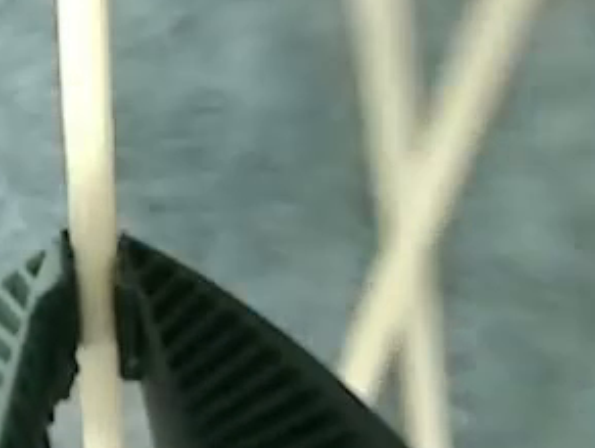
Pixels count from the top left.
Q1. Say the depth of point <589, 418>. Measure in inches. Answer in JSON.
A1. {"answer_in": 7.4}

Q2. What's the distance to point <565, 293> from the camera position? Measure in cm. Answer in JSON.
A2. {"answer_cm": 17.9}

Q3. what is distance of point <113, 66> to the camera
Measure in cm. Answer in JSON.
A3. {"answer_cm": 14.8}

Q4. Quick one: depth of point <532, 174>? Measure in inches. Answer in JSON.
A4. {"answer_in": 6.7}

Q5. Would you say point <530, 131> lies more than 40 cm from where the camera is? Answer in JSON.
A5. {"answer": false}

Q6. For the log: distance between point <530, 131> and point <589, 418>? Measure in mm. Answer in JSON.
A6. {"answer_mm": 58}

